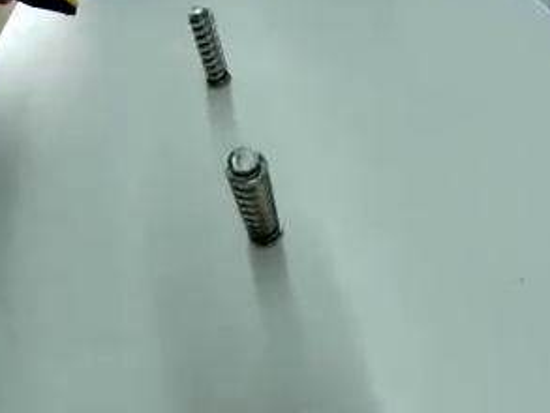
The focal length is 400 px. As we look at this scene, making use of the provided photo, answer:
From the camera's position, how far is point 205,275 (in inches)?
7.15

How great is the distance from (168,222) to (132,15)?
0.24m

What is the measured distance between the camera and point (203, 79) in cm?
25.4

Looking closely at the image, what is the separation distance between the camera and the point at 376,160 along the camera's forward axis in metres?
0.20

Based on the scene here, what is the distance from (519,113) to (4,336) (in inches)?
13.25

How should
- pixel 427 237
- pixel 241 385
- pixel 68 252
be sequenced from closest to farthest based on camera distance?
1. pixel 241 385
2. pixel 427 237
3. pixel 68 252

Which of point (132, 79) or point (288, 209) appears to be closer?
point (288, 209)

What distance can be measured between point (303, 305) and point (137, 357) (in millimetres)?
80

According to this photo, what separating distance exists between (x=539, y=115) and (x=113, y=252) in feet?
0.88

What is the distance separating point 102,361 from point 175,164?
0.371 ft

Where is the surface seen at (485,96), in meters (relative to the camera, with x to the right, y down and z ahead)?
(0.132, -0.074, 0.221)

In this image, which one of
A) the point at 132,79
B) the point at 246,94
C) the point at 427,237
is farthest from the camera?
the point at 132,79

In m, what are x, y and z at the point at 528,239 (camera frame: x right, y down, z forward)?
(0.128, 0.013, 0.170)

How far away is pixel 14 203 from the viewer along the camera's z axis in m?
0.23

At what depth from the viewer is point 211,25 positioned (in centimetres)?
20.8

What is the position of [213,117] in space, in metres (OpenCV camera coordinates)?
(-0.037, -0.055, 0.234)

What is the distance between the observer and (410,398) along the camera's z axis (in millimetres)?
141

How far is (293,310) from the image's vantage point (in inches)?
6.59

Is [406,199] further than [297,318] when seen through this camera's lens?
Yes

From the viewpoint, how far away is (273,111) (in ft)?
0.75

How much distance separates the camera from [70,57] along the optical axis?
1.006 feet

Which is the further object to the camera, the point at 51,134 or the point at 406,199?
the point at 51,134

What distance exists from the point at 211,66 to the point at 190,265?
12.5cm
